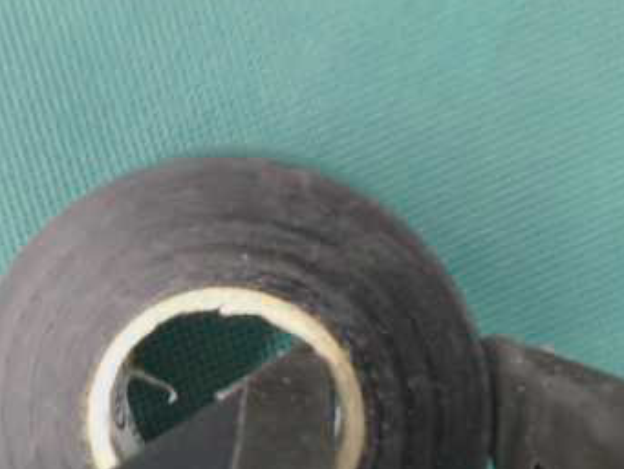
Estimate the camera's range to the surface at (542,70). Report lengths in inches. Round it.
7 in
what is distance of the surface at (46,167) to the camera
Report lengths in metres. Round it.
0.18 m
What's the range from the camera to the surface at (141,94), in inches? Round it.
7 in
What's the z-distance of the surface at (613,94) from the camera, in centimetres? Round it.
19 cm
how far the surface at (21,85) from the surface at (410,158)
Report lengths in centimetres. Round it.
6 cm
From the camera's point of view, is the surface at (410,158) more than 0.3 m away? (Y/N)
N
